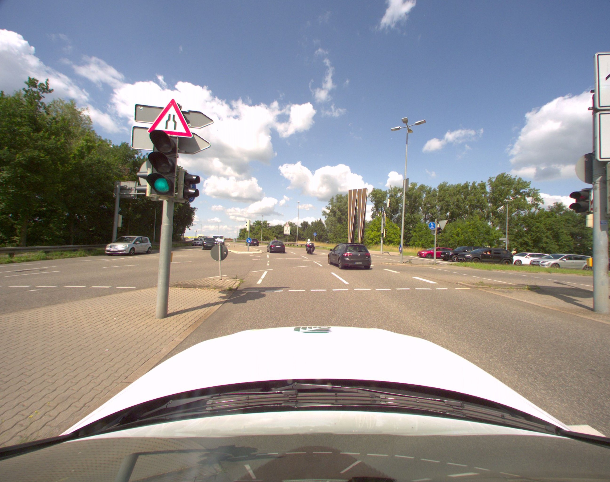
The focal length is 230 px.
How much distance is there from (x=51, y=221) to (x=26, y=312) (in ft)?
87.6

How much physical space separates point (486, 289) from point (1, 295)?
13.5 metres

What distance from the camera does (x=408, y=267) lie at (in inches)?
566

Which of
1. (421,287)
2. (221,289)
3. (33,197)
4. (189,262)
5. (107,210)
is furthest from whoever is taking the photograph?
(107,210)

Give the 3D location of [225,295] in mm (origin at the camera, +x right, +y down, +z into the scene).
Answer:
(-2249, 1511, 6525)

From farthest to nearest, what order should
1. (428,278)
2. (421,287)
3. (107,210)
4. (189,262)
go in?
(107,210) > (189,262) > (428,278) > (421,287)

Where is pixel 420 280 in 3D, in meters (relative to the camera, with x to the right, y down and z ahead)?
(4.64, 1.56, 9.09)

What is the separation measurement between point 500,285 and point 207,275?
36.5 feet

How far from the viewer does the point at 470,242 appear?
60.2m

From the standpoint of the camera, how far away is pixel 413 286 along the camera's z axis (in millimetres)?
7709

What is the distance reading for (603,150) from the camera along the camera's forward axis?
497cm

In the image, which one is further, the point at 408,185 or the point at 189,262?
the point at 408,185

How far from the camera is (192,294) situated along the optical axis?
618 cm

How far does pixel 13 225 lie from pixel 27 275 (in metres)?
16.2

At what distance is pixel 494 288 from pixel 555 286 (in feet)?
12.6

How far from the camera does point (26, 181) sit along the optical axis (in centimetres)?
1512

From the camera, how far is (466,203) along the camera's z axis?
76489 mm

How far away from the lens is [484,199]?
69.5 m

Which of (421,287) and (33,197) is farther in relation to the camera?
(33,197)

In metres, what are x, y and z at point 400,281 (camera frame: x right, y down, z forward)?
(3.68, 1.55, 8.80)

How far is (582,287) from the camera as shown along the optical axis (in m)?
9.02

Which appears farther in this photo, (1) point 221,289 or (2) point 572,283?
(2) point 572,283

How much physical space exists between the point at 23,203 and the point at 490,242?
8053 cm
